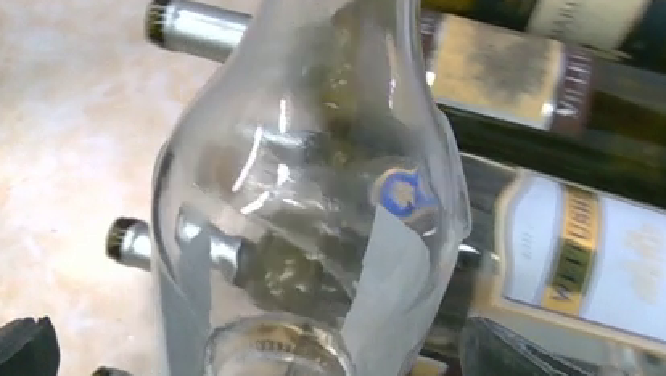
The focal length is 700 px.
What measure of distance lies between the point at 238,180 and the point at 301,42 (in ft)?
0.115

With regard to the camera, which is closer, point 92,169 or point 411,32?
point 411,32

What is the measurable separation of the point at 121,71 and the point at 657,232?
0.403 m

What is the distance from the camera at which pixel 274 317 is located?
0.174 meters

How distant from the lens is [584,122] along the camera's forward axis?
1.081ft

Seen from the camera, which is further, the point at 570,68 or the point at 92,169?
the point at 92,169

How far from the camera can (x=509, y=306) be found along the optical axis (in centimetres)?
27.4

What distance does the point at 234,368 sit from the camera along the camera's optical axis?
0.182 meters

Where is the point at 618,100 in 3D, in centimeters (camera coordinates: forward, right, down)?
(33.1, 12.9, -3.9)

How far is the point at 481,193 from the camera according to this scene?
0.289 metres

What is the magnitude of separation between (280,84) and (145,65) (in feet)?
1.369

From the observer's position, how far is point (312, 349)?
0.589 ft

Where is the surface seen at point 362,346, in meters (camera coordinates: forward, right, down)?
(0.182, 0.007, 0.042)

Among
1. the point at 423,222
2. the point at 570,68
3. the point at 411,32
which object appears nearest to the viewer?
the point at 411,32

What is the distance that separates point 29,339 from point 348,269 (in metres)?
0.076

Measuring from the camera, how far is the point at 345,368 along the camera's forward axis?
0.185 meters

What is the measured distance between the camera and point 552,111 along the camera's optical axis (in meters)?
0.329

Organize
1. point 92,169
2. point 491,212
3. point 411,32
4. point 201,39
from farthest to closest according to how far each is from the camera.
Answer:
point 92,169 → point 201,39 → point 491,212 → point 411,32

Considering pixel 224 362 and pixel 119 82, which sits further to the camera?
pixel 119 82

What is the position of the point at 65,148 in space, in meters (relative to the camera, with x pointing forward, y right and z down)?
(0.505, -0.200, -0.030)

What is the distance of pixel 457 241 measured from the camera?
7.34 inches

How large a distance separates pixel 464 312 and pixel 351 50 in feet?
0.524

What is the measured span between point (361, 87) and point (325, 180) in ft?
0.073
